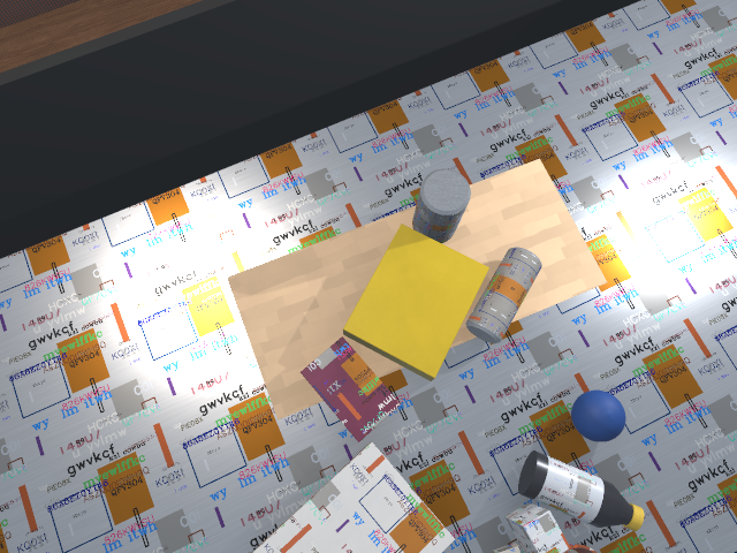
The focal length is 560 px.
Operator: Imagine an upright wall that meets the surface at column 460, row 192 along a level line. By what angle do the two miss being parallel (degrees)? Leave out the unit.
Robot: 90
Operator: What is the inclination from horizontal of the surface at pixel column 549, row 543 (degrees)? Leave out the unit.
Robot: 0
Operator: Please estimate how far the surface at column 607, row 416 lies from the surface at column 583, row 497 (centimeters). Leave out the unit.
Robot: 10.3
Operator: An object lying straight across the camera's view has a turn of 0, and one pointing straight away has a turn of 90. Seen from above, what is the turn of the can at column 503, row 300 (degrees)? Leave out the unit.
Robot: 58
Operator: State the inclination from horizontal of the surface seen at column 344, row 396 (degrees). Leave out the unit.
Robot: 0
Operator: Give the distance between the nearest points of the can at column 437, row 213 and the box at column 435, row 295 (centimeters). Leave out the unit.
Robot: 0.5
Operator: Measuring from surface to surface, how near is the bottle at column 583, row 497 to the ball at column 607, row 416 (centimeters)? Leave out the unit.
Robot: 4.0
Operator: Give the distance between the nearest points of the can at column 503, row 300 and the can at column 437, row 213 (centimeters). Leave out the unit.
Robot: 7.9
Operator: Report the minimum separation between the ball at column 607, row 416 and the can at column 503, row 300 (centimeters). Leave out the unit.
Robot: 12.4
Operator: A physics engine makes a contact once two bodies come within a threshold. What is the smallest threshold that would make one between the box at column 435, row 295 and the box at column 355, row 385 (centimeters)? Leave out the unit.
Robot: 0.7
